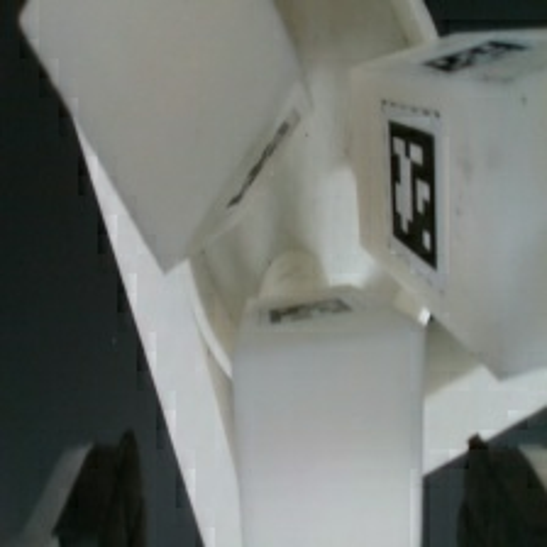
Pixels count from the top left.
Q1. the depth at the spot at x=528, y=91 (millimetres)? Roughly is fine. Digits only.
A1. 73

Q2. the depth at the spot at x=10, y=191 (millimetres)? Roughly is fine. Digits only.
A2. 159

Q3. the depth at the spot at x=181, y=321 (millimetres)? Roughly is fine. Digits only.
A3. 143

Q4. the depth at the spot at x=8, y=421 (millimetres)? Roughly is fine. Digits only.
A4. 180

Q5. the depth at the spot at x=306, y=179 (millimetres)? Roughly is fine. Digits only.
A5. 157

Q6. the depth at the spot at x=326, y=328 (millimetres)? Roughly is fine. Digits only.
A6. 73

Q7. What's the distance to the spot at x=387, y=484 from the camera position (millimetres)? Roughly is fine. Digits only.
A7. 75

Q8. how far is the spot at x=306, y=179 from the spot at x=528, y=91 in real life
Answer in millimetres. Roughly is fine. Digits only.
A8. 91

